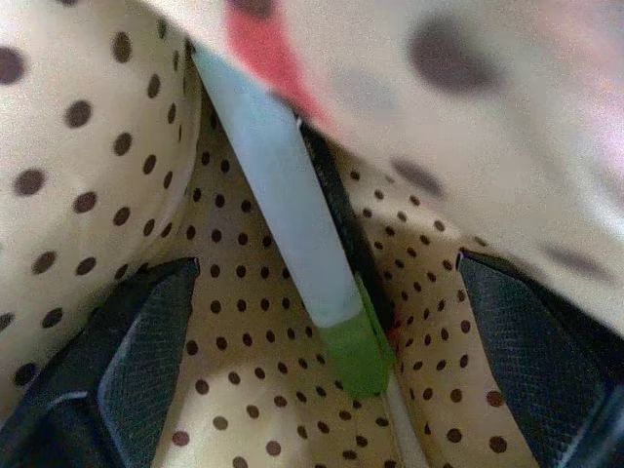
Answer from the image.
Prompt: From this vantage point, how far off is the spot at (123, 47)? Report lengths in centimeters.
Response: 6.1 centimeters

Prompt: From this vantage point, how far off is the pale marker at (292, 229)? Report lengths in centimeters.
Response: 10.3 centimeters

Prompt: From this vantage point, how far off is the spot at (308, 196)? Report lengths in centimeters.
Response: 10.0 centimeters

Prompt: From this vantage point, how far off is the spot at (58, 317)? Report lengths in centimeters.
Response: 6.8 centimeters

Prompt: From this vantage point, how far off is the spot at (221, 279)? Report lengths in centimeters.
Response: 11.9 centimeters

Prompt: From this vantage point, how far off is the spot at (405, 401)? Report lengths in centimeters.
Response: 12.0 centimeters

